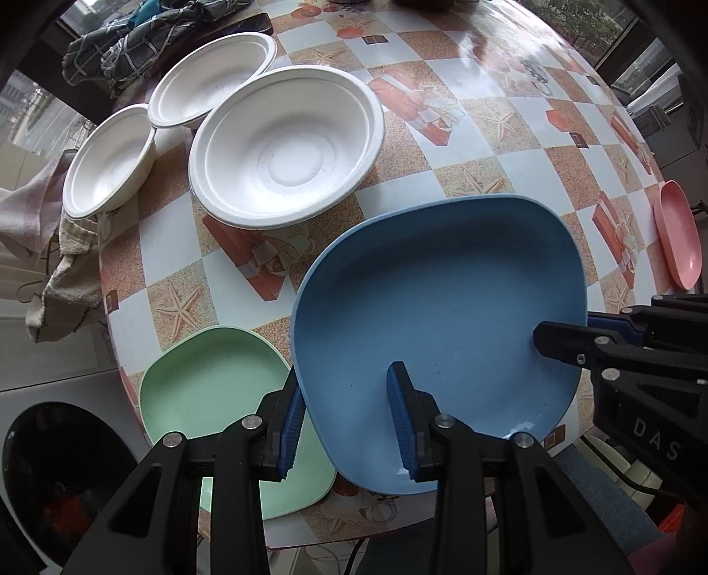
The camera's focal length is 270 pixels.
Of the green plate at (212, 398) and the spot at pixel (501, 339), the camera is closer to the spot at pixel (501, 339).
As far as I can tell, the blue plate at (437, 309) is 0.117 m from the camera.
Relative to the camera, the spot at pixel (244, 496) sits at a depth of 0.047 m.
A string stretched from the green plate at (212, 398) to the blue plate at (437, 309) would measure 0.165 m.
The camera is separated from the spot at pixel (315, 380) by 0.106 m.
